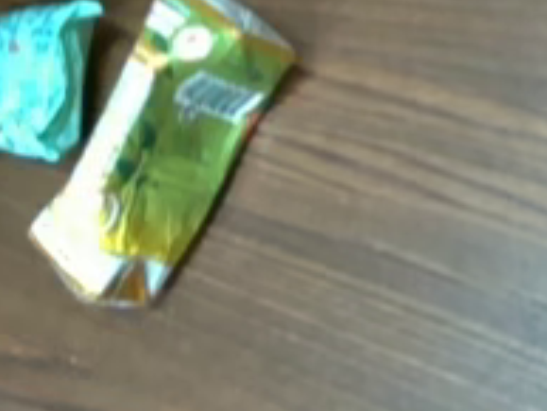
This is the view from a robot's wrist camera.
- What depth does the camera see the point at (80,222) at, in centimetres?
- Around 37.5 cm.
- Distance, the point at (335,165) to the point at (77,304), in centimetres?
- Around 14.3 cm.
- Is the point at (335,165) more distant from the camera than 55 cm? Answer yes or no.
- No.
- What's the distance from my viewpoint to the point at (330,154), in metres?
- Around 0.391 m.
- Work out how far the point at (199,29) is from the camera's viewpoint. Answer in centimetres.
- Around 35.7 cm.
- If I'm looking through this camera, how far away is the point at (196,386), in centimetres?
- Around 40.4 cm.
